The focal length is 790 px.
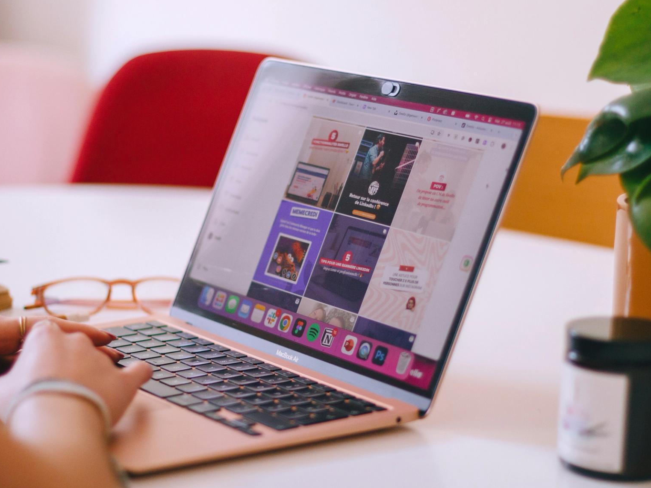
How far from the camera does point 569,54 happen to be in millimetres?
1727

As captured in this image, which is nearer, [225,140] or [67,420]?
[67,420]

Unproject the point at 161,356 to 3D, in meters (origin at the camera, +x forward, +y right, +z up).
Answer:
(0.70, -0.14, -0.10)

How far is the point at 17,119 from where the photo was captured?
103 inches

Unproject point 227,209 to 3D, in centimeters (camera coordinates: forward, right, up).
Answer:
(83, -10, 4)

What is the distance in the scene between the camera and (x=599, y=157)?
58 centimetres

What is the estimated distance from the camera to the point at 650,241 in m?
0.55

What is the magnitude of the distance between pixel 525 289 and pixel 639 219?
464mm

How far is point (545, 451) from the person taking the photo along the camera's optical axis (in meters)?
0.57

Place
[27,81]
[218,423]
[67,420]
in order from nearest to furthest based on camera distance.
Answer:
[67,420] → [218,423] → [27,81]

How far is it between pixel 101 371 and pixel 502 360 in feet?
1.30

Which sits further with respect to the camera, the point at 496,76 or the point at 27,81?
the point at 27,81

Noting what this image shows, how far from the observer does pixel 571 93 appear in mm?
1741

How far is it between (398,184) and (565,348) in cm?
24

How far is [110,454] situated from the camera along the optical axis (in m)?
0.49

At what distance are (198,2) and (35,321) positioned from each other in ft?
7.13

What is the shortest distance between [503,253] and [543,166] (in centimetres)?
32

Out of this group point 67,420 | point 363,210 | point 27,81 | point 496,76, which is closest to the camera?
point 67,420

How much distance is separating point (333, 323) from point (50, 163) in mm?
2235

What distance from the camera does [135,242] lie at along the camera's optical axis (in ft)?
3.90

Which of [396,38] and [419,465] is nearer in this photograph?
[419,465]

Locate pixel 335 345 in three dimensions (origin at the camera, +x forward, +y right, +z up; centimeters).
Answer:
(68, 1, -9)

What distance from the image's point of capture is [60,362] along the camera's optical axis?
525mm
